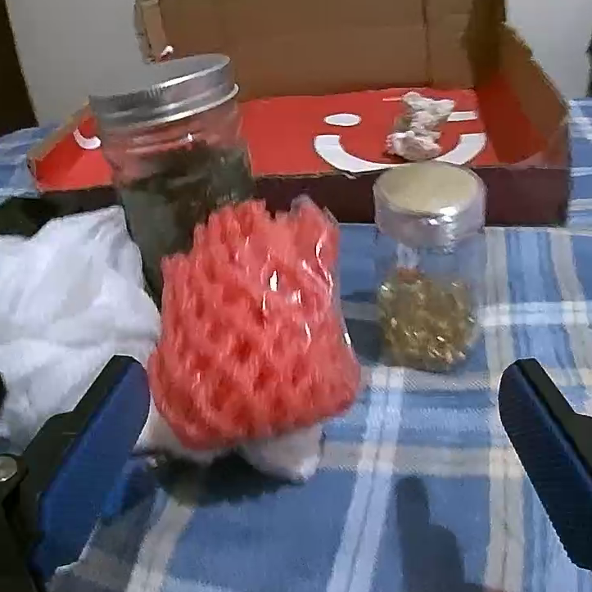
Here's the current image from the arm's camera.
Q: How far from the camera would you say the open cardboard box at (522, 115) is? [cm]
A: I'd estimate 35.0 cm.
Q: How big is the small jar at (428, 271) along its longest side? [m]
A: Roughly 0.088 m at its longest.
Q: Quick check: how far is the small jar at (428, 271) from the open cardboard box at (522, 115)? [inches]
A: 9.0 in or so.
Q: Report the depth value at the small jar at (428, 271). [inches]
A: Estimated at 6.9 in.
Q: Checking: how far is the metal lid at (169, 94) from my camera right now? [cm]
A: Depth: 16.0 cm.
